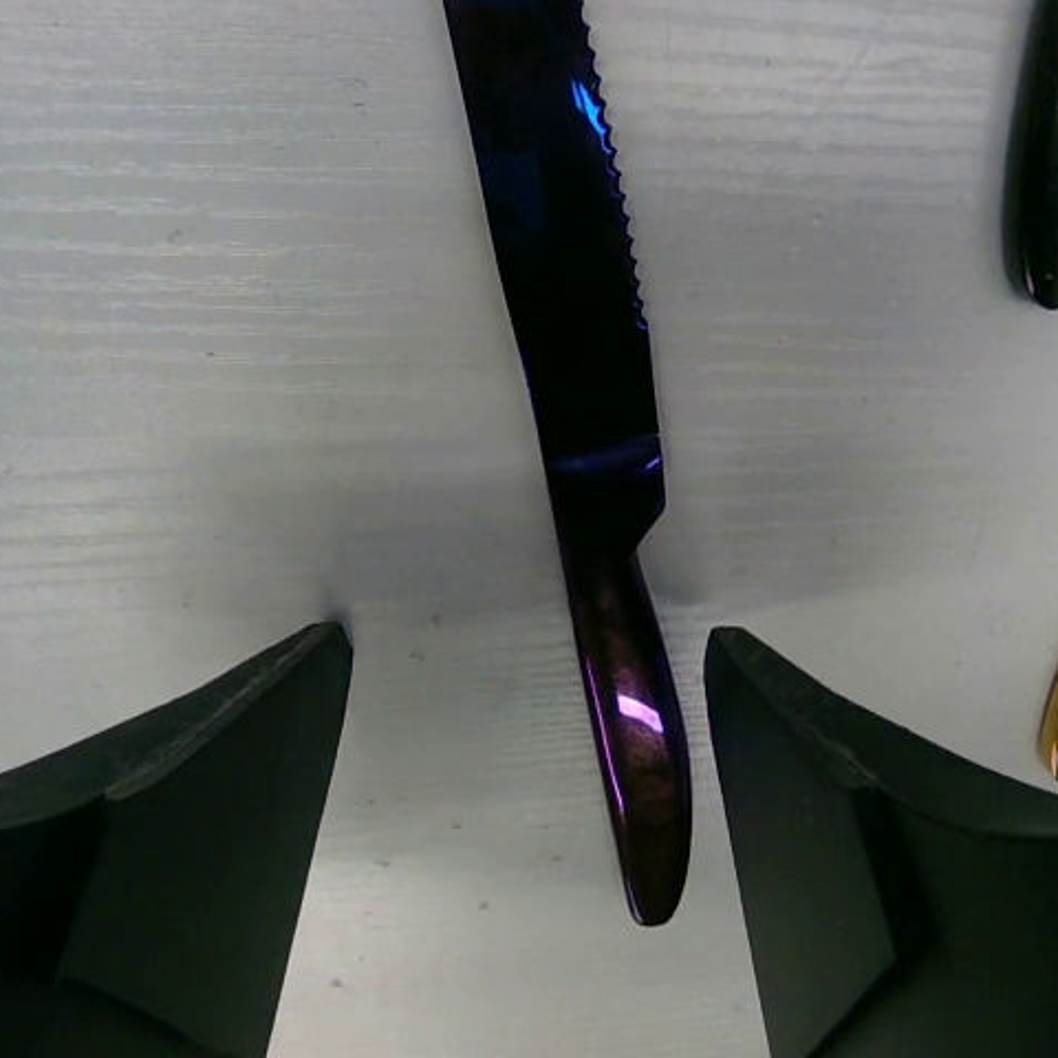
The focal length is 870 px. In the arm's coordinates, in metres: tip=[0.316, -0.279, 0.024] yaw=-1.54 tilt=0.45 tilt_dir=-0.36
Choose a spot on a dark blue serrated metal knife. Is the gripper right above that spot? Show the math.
Dark blue serrated metal knife: at (530, 82)
Spot straight below the gripper: (523, 630)
Gap right in the image ~ 0.002 m
Gap up in the image ~ 0.086 m
Image right, in the arm's axes = (cos(yaw), sin(yaw)) = (cos(-1.54), sin(-1.54)) = (0.031, -1.000)
Image up, in the arm's axes = (-sin(yaw), cos(yaw)) = (1.000, 0.031)
Move = gap right * image right + gap up * image up = 0.002 * (0.031, -1.000) + 0.086 * (1.000, 0.031) = (0.086, 0.001) m
New position = tip + move = (0.316, -0.279) + (0.086, 0.001) = (0.402, -0.278) m
Distance to move = sqrt(0.086**2 + 0.001**2) = 0.086 m
Lined up (within 0.02 m)? 0.086 >= 0.02, so no
